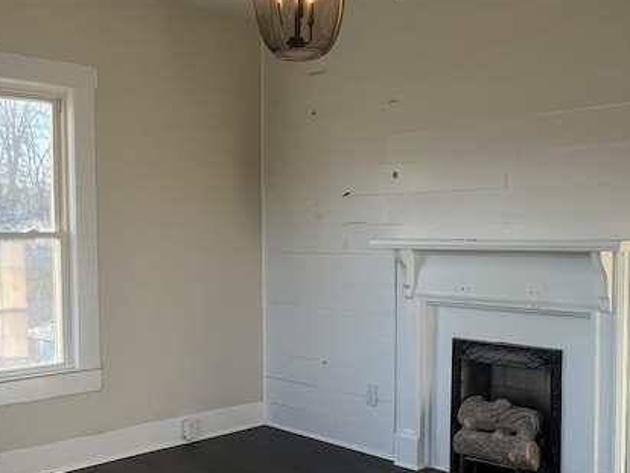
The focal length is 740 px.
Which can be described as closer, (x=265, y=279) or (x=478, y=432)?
(x=478, y=432)

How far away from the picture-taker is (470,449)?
3.89m

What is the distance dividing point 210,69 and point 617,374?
3134mm

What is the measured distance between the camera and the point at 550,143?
3.75 m

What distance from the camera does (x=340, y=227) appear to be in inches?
187

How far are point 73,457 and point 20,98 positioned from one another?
2.08m

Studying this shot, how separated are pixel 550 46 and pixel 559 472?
2126 millimetres

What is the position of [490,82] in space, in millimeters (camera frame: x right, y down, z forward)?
(929, -809, 3996)

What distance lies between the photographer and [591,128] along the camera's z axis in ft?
11.8

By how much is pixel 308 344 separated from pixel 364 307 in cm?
58

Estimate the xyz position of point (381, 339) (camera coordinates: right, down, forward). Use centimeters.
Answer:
(40, 63, 450)

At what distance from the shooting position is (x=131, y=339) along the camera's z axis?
4556 mm

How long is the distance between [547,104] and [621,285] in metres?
0.99

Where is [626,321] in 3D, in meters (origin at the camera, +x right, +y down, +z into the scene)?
(1.43, 0.39, 3.42)

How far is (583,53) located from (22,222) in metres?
3.09

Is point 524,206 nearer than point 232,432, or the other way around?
point 524,206

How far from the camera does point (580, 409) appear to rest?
3632 millimetres

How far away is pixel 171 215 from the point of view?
476 cm

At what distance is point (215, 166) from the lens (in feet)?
16.4

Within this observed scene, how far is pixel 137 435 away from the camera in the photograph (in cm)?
455

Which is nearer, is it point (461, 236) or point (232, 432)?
point (461, 236)
